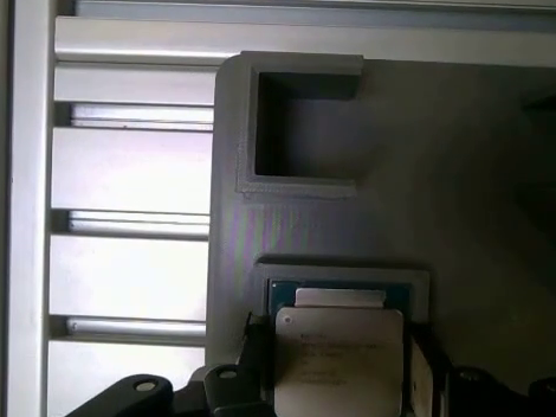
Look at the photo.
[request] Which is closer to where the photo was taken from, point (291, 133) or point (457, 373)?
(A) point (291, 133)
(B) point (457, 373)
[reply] B
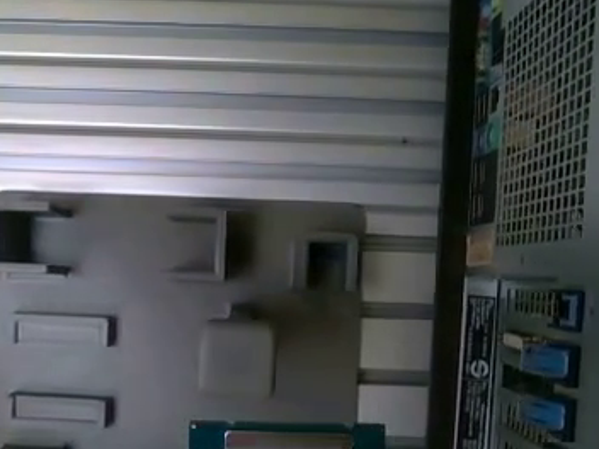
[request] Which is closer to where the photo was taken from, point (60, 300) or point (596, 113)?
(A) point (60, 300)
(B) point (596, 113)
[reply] B
